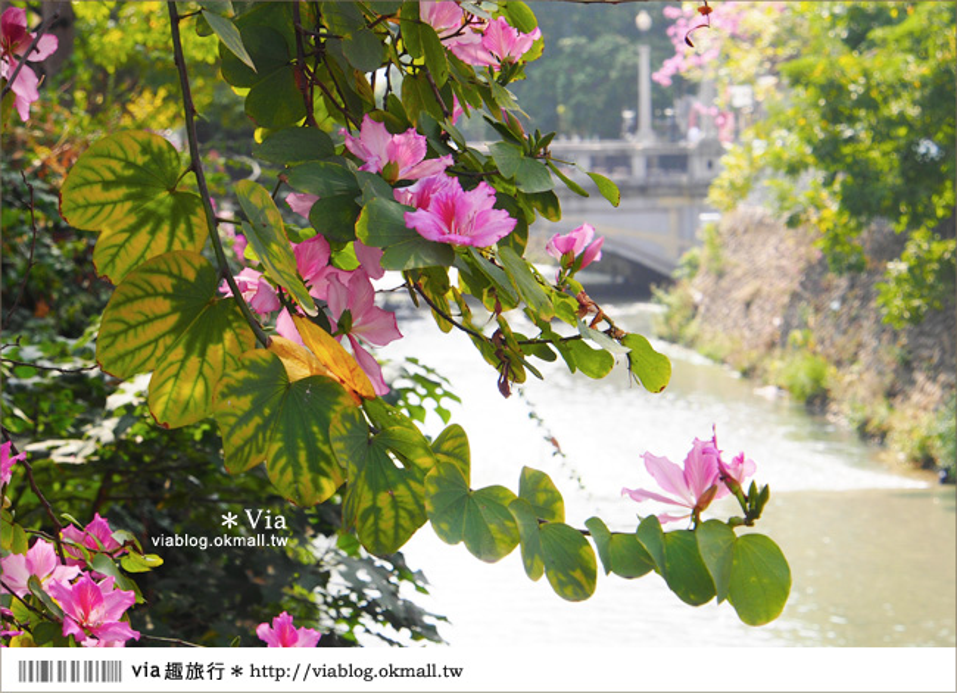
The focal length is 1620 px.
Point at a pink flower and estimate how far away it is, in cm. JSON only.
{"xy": [694, 478], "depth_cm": 106.4}
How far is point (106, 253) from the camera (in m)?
1.099
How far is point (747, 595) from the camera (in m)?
1.024
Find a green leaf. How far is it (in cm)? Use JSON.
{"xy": [172, 334], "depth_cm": 105.8}
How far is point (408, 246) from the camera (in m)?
1.002
